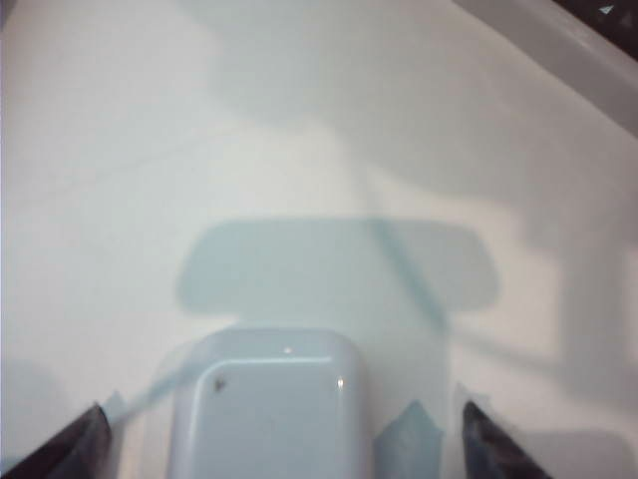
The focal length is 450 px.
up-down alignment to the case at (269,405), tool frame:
0.2 centimeters up
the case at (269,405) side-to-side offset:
0.3 centimeters left
